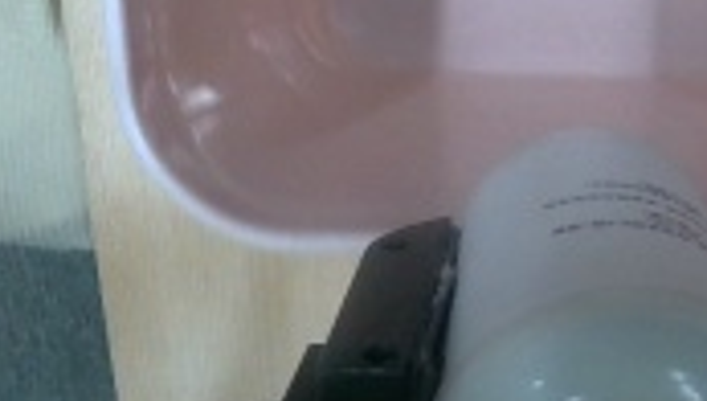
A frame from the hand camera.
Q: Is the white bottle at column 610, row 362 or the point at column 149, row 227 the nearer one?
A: The white bottle at column 610, row 362 is closest.
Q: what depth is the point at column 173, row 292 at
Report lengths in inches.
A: I'd say 11 inches.
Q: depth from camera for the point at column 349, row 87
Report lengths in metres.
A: The depth is 0.25 metres.
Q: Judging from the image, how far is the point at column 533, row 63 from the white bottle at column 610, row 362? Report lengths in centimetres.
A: Close to 19 centimetres.
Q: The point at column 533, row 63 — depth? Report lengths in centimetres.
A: The point at column 533, row 63 sits about 25 centimetres away.
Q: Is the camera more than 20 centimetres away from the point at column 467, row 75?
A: yes
